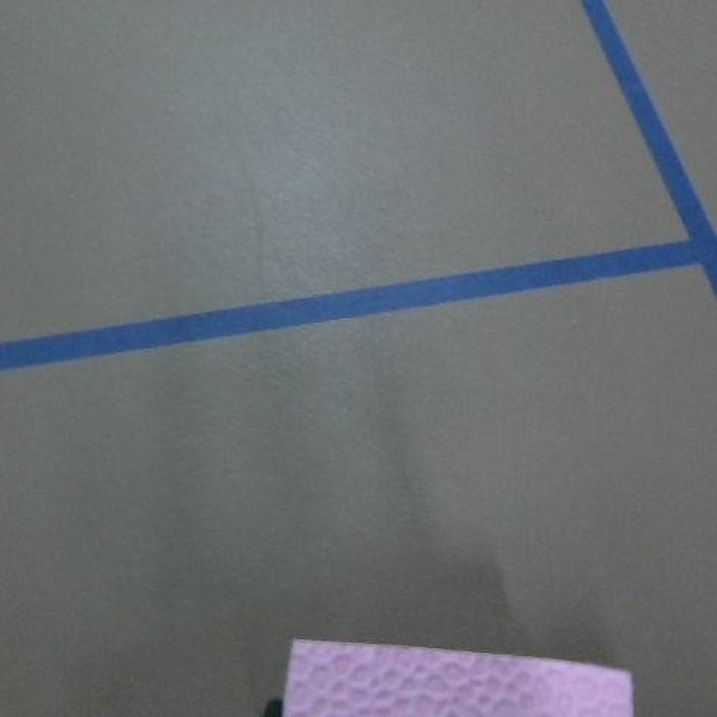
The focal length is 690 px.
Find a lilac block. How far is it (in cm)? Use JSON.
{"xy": [338, 678], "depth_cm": 14.8}
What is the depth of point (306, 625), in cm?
19.5
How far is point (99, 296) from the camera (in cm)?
23.8
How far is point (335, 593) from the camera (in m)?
0.20
